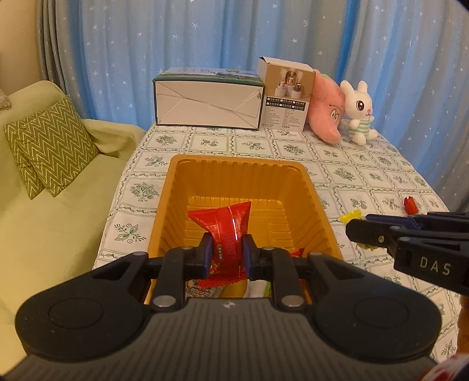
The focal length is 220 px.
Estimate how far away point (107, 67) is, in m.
0.867
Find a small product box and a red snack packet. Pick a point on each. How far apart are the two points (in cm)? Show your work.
Small product box: pixel (286, 93), depth ≈ 51.8 cm
Red snack packet: pixel (226, 231), depth ≈ 15.1 cm
Difference in the image plane ≈ 30.8 cm
Depth difference = 51.8 − 15.1 = 36.7 cm
Distance = √(difference in the image plane² + depth difference²) = √(30.8² + 36.7²) = 47.9 cm
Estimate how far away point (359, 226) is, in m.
0.148
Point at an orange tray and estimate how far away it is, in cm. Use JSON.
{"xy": [176, 187], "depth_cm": 29.8}
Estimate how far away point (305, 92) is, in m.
0.514
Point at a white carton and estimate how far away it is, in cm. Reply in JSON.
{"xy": [208, 99], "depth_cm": 50.6}
